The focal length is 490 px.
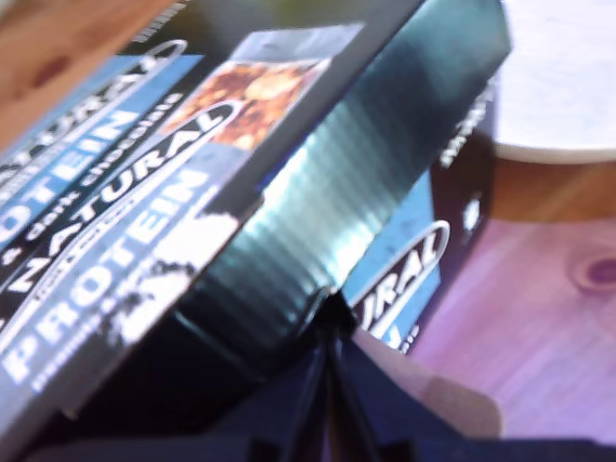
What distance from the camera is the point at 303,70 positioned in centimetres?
11.7

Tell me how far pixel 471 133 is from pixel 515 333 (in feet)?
0.28

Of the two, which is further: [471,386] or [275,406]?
[471,386]

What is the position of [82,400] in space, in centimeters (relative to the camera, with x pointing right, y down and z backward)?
(-3.6, 2.7, -7.8)

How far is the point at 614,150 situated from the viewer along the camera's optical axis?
181mm

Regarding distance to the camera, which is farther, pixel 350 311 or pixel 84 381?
pixel 350 311

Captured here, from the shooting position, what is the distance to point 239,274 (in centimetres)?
9.2

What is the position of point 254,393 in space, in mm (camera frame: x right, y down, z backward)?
(-10, 32, -96)

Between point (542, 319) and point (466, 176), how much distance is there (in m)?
0.07

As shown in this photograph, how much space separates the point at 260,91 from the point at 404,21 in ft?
0.12

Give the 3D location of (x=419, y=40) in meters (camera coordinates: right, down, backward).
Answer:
(0.026, -0.045, -0.116)

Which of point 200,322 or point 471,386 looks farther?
point 471,386

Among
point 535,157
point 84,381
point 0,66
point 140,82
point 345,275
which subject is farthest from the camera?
point 0,66

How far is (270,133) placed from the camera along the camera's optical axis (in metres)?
0.10

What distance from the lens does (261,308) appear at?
96 mm

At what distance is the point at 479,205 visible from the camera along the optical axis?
19.1 cm

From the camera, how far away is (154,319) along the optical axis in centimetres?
8.3

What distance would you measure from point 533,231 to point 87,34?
1.226 ft

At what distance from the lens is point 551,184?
0.22m

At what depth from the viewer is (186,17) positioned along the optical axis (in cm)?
18.6

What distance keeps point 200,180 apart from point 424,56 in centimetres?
6.1

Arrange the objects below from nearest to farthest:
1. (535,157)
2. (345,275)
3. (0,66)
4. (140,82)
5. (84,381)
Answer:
(84,381) → (345,275) → (140,82) → (535,157) → (0,66)

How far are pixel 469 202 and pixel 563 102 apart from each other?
0.316 ft
